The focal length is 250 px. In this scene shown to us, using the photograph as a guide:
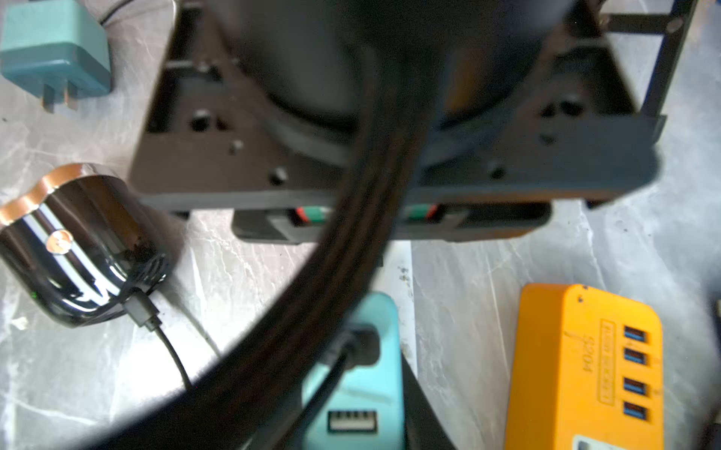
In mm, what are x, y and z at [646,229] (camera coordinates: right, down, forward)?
(195, 6, 167)

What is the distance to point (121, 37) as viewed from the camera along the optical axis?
0.577ft

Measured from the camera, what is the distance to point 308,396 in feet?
0.201

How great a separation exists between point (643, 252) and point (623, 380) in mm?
93

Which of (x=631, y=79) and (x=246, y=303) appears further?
(x=631, y=79)

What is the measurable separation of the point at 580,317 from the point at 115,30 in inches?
12.94

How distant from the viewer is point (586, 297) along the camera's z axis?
124 millimetres

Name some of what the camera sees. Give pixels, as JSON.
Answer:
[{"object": "pale teal USB block", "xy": [374, 389]}, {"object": "thin black cable", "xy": [172, 350]}]

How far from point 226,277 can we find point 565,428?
17.8 cm

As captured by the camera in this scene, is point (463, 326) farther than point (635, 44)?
No

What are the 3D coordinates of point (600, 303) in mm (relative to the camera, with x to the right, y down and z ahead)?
(121, 38, 123)

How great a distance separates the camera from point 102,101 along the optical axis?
0.541ft

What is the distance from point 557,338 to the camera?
12.1 centimetres

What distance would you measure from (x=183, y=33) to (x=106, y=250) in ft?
0.348

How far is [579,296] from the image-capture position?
123 mm

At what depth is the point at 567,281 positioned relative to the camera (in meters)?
0.156

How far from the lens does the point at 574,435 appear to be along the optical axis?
0.110 metres

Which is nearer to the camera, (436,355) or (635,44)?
(436,355)
